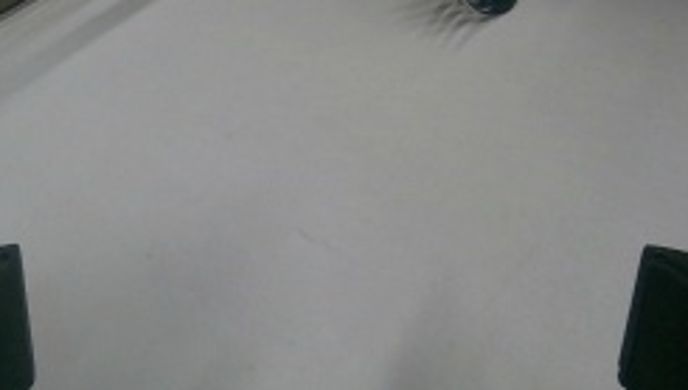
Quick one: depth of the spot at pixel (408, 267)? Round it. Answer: About 17 cm
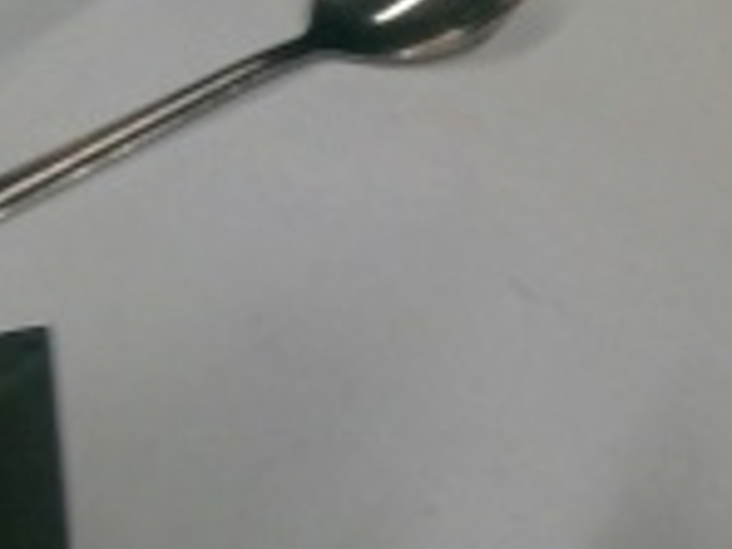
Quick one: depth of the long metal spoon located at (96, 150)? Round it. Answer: About 18 cm
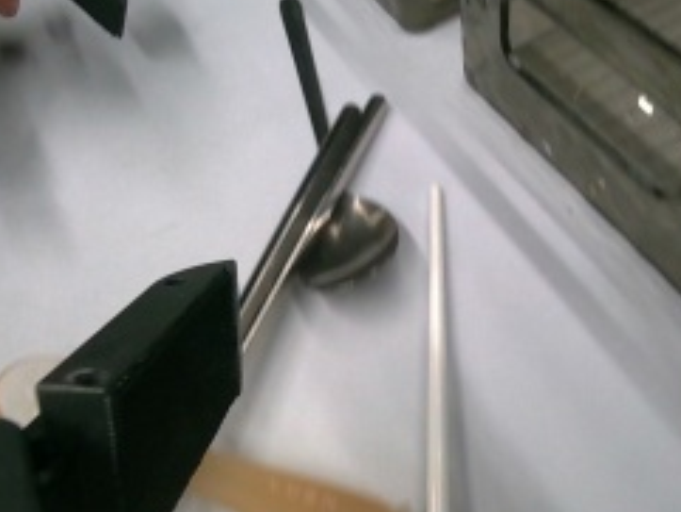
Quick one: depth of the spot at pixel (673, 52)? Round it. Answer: About 14 cm
